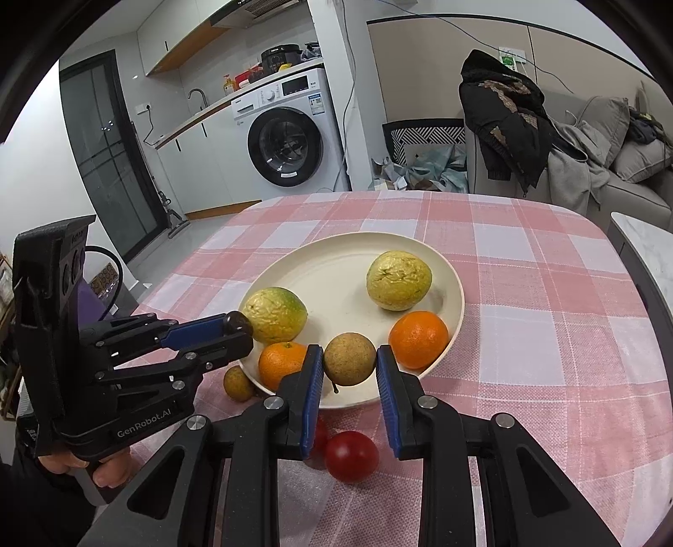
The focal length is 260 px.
What depth does the camera see pixel (x=393, y=380) at?
=> Looks like 9.0 cm.
Checking: how far is pixel (x=547, y=319) from my camera right now?
=> 17.7 cm, roughly.
Which is farther from the spot the photo was taken from, pixel (x=217, y=97) or pixel (x=398, y=208)?
=> Farther: pixel (x=217, y=97)
Find the real distance, not the image one, between pixel (x=547, y=319) and pixel (x=217, y=97).
=> Around 260.3 cm.
Tell me which of pixel (x=129, y=321) and pixel (x=257, y=252) is more distant from the lens.
=> I think pixel (x=257, y=252).
